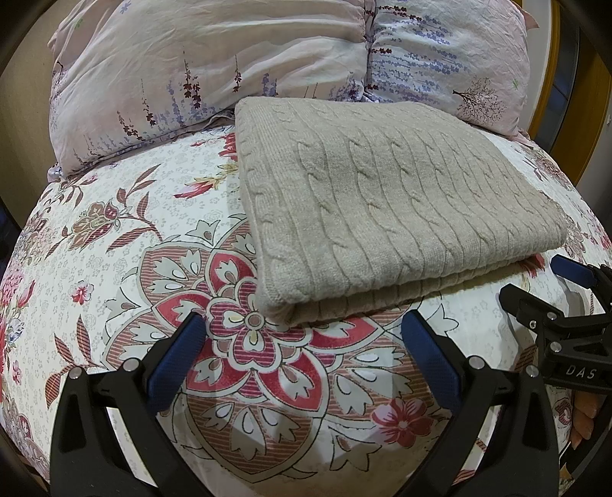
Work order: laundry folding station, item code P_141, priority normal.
Q: Quick check: how far is the surface at (455, 162) from the surface at (440, 416)?
A: 156mm
Q: How far back from the surface at (393, 432) is the surface at (157, 124) along the optical axis?
A: 150mm
Q: Find the depth of the surface at (199, 217).
A: 160mm
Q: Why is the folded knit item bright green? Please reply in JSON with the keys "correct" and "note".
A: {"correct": false, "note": "The folded knit item is beige, not bright green."}
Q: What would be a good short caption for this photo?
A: Folded knitwear on a bed
Q: What is the Euclidean distance between the surface at (505, 243) and the flowered bedspread located at (126, 268)?
A: 246mm
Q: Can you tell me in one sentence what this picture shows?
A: A folded beige cable-knit item lies on a flower-patterned bed cover in front of two pillows, with black gripper parts reaching in from the edges.
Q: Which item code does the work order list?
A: P_141
